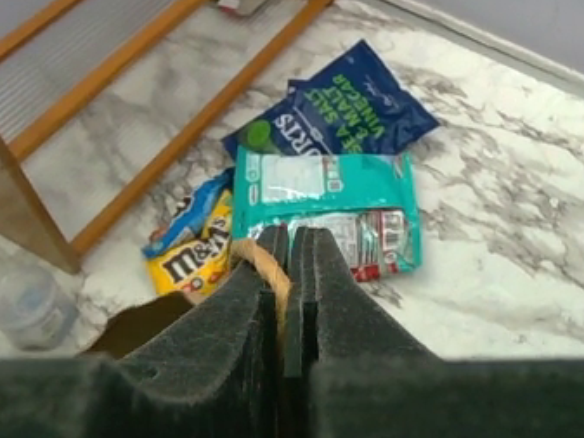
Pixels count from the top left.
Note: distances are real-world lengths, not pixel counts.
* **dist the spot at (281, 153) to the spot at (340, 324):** 23.3 inches
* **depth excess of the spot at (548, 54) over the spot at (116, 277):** 3.9 inches
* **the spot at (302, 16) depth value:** 33.2 inches
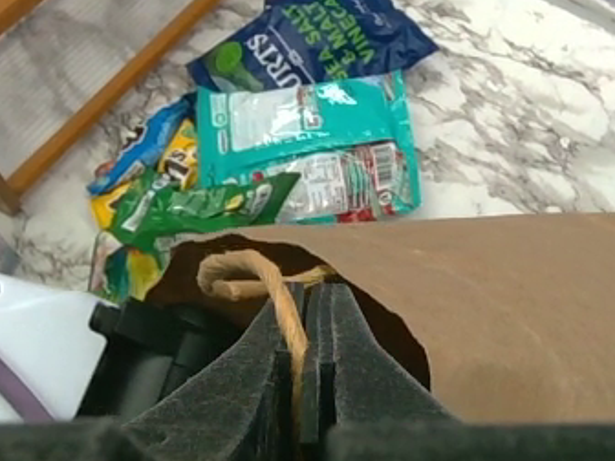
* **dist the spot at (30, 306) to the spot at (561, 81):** 20.6 inches
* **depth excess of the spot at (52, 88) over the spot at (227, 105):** 3.6 inches
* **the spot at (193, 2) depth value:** 27.7 inches
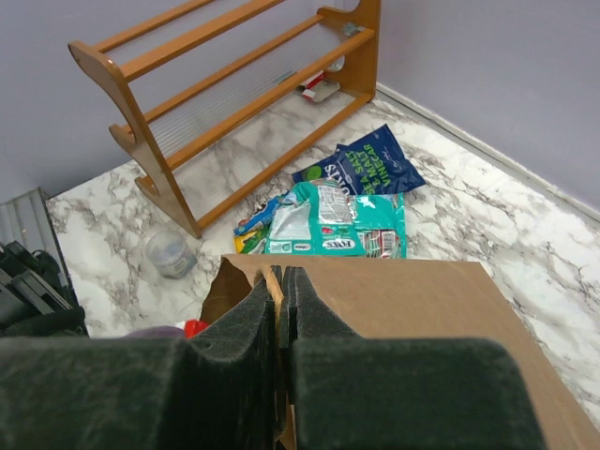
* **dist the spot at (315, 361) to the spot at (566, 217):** 26.7 inches
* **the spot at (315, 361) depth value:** 1.3 inches
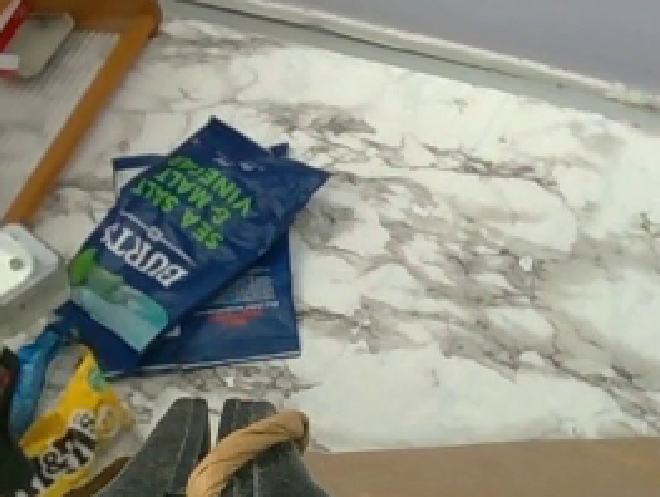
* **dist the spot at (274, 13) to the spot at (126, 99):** 5.8 inches
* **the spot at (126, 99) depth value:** 32.6 inches
